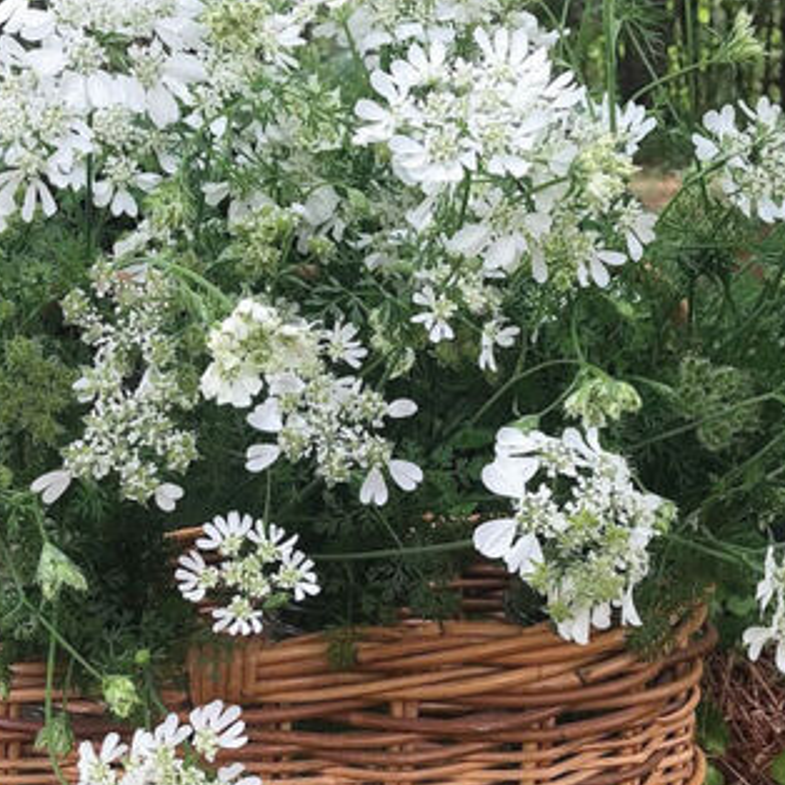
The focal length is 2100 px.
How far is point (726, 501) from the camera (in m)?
0.989
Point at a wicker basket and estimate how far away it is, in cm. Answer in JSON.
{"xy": [333, 768], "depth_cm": 100.3}
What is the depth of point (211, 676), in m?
0.976
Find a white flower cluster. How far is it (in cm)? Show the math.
Location: (128, 393)
Edge pixels: (128, 276), (128, 498)
Apparent span = 498 - 276 = 222 px
Actual span ≈ 9.8 cm
Distance from the camera = focal length × actual span / apparent span = 2100 × 9.8 / 222 = 92.7 cm
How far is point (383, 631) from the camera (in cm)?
98.2
